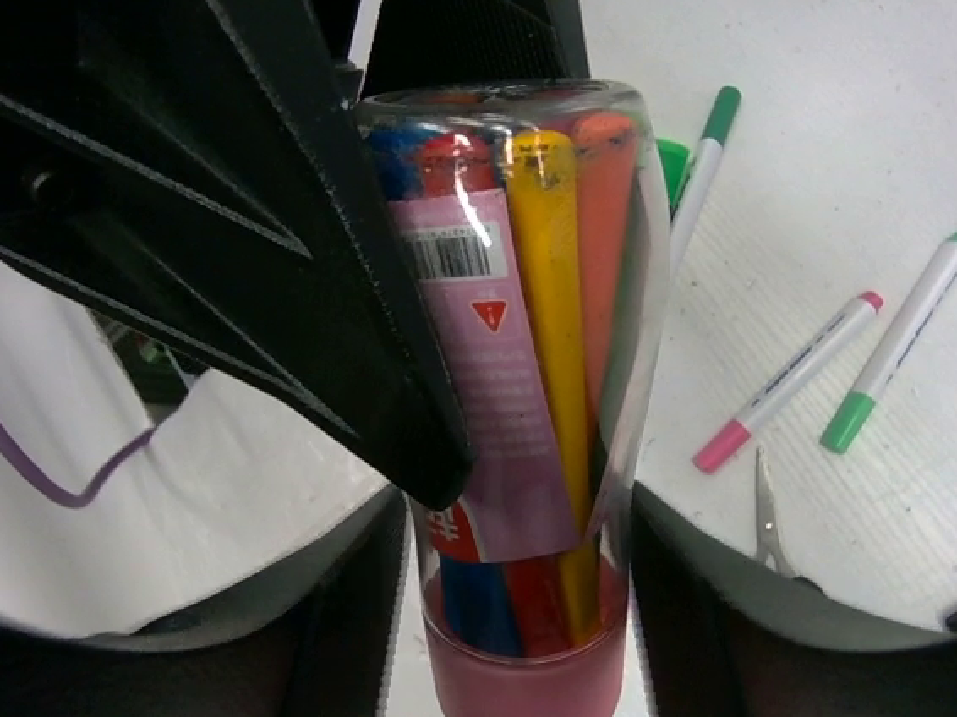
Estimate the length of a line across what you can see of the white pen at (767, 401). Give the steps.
Physical size ≈ 12.4 cm
Endpoints: (700, 468), (877, 294)
Apparent size = √((877 − 700)² + (468 − 294)²) = 248 px
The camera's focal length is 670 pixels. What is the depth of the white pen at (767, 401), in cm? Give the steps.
Distance from the camera = focal length × physical size ÷ apparent size = 670 × 12.4 ÷ 248 = 33.5 cm
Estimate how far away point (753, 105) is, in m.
0.356
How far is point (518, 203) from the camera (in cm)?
7.8
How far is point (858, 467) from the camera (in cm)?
33.1
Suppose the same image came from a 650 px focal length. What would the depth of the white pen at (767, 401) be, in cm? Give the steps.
Distance from the camera = focal length × physical size ÷ apparent size = 650 × 12.4 ÷ 248 = 32.5 cm
